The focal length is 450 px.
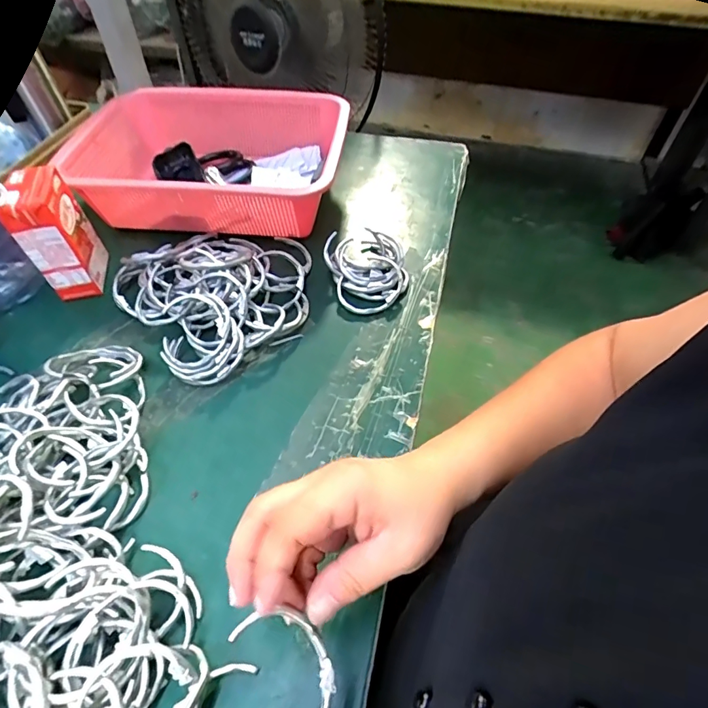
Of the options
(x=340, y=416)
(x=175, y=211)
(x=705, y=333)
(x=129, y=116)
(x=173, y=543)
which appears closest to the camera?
(x=705, y=333)

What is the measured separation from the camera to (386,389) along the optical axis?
38.4 centimetres

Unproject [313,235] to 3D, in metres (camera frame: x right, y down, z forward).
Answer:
(-0.046, -0.134, 0.504)

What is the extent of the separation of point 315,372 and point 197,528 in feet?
0.51

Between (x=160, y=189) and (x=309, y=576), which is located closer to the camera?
(x=309, y=576)

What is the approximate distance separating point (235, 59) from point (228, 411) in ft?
2.10

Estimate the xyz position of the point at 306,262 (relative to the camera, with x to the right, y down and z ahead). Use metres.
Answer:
(-0.050, -0.098, 0.474)

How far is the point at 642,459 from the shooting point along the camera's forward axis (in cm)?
18.4

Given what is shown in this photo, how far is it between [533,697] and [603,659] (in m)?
0.03

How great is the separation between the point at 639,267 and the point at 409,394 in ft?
5.27

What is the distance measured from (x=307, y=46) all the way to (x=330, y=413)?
60.6 cm

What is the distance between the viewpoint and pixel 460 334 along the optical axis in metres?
1.36

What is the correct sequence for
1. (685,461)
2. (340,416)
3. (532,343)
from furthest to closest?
(532,343), (340,416), (685,461)

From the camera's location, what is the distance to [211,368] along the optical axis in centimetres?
37.5

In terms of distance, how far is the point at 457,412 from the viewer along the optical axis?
119.9 cm

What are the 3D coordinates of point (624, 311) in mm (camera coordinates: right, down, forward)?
(940, -149, 1549)

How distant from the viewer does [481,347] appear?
1.33 metres

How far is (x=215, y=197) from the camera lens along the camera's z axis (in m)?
0.45

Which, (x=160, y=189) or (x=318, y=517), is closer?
(x=318, y=517)

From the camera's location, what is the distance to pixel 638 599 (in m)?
0.15

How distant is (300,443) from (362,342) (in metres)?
0.12

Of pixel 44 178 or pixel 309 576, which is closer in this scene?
pixel 309 576

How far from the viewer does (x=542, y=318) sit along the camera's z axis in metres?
1.50
